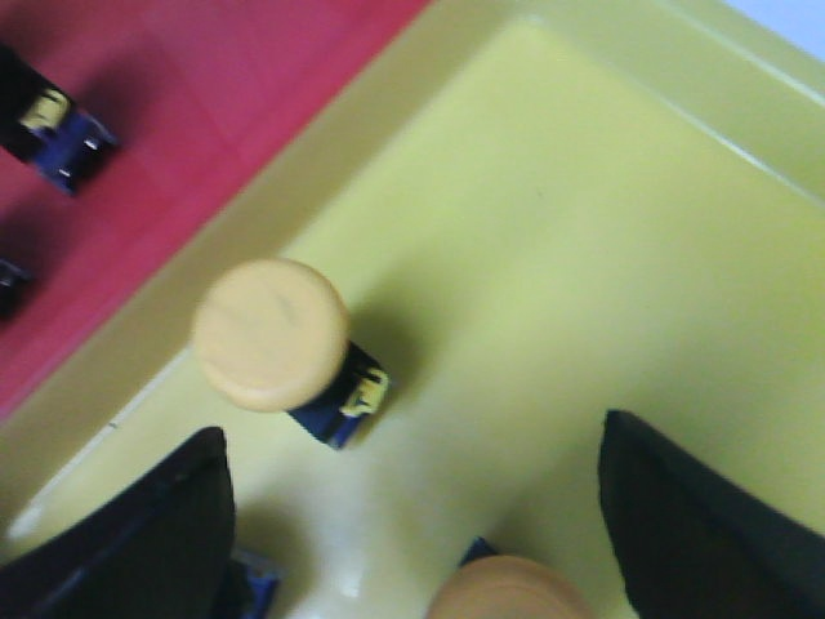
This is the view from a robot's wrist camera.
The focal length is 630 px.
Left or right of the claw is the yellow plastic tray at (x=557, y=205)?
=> right
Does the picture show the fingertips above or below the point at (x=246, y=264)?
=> below
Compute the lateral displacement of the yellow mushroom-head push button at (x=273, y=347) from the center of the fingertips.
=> 35 millimeters to the left
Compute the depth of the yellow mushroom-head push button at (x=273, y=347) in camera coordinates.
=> 151 millimeters
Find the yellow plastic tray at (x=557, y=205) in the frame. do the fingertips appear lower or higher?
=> lower
